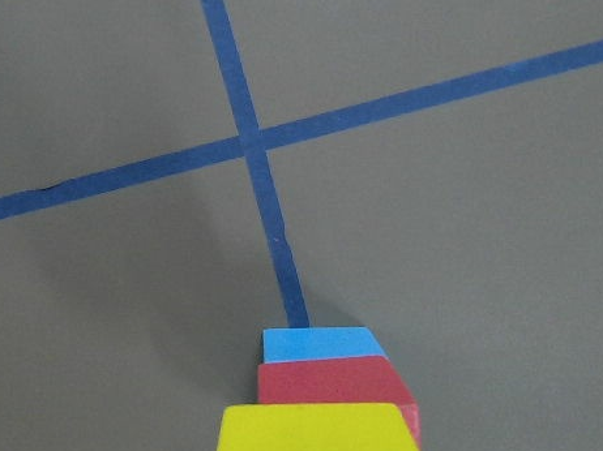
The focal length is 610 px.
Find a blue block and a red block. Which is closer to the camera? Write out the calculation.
Blue block: pixel (285, 344), depth ~ 26.2 cm
Red block: pixel (358, 378), depth ~ 21.7 cm
Comparison: 21.7 < 26.2
Closer to the camera: red block
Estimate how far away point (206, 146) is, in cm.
28.0
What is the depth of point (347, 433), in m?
0.158
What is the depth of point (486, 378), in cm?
29.4
